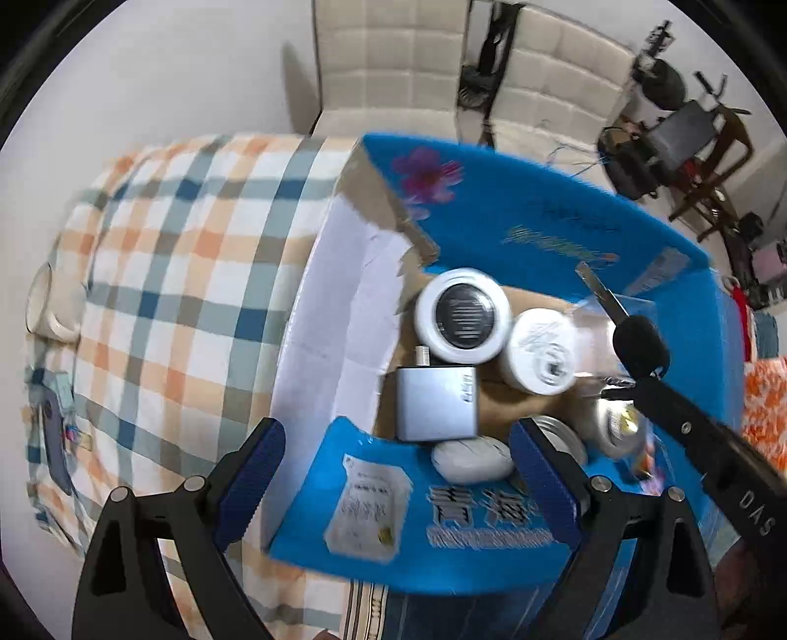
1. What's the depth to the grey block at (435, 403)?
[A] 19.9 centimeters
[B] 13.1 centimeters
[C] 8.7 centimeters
A
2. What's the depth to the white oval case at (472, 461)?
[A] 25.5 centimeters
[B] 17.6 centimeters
B
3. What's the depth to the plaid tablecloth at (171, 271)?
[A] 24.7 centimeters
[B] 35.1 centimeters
A
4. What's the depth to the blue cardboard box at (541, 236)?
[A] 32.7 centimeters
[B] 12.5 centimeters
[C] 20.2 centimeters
C
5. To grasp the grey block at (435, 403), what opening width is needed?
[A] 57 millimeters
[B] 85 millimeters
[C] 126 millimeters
A
